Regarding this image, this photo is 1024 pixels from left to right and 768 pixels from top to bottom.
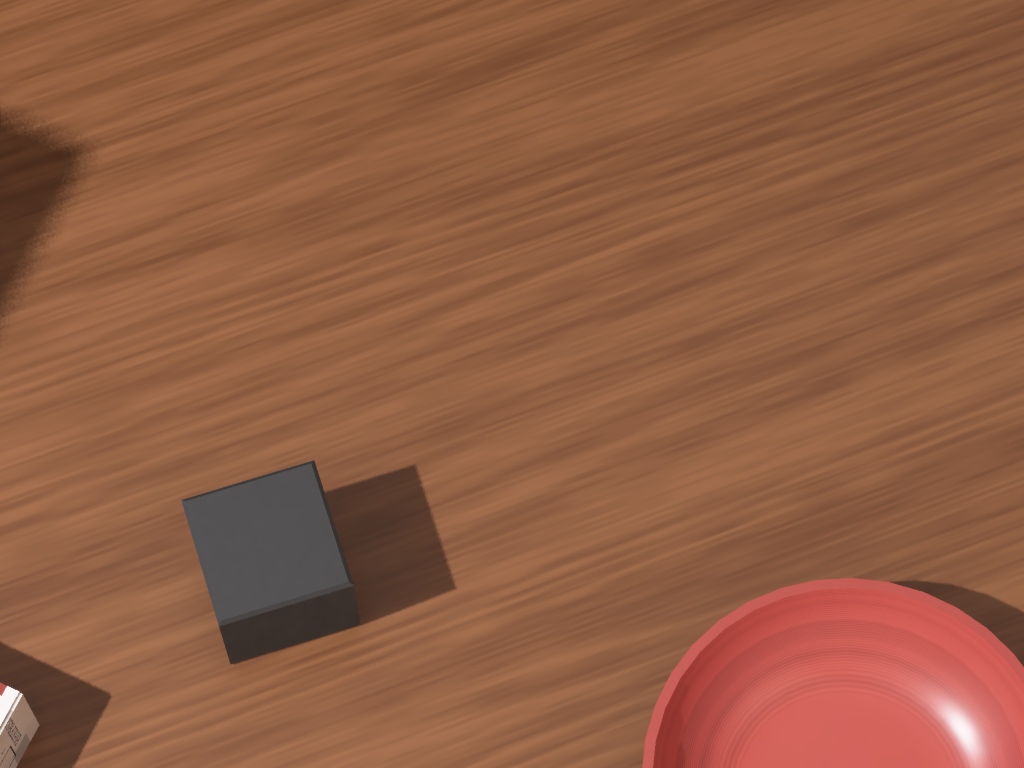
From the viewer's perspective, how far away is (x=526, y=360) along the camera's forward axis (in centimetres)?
95.7

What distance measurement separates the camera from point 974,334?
0.960m

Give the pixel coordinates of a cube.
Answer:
(272, 562)

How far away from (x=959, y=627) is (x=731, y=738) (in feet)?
0.240

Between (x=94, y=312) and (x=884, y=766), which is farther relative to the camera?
(x=94, y=312)

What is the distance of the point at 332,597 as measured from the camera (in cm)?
89.4

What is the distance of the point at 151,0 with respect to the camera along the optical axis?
1004 mm

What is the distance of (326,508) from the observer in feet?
2.946

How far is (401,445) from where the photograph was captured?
3.108 ft

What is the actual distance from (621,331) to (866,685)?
0.134 m

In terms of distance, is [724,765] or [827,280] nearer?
[724,765]

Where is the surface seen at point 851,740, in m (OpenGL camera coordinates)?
(0.099, -0.104, -0.909)

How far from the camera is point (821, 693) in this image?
91.4 cm

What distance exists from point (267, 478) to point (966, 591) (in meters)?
0.211

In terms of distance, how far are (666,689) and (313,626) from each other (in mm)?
105

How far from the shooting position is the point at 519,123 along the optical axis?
0.987 m

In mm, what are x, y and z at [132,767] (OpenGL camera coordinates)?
(-111, -112, -911)
